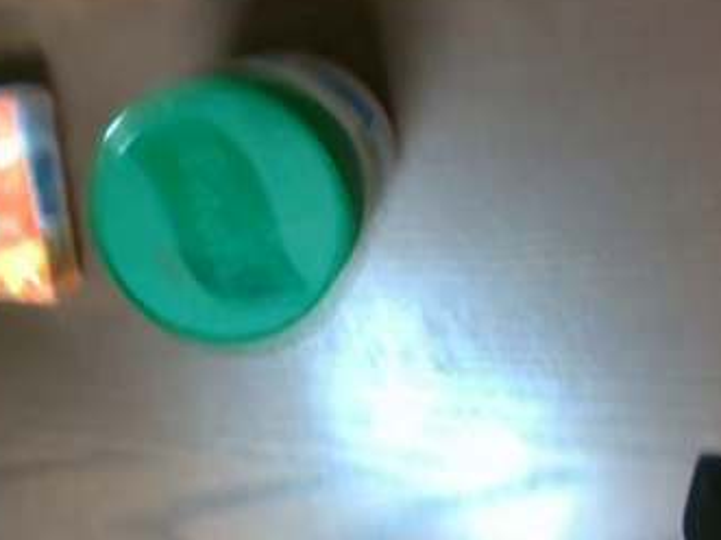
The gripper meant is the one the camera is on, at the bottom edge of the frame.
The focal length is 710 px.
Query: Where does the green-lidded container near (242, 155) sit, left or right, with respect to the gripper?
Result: left
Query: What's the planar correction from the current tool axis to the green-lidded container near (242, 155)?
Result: left by 1.6 centimeters, then up by 2.8 centimeters
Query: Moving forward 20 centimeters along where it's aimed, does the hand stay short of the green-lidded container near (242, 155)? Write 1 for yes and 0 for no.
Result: 0
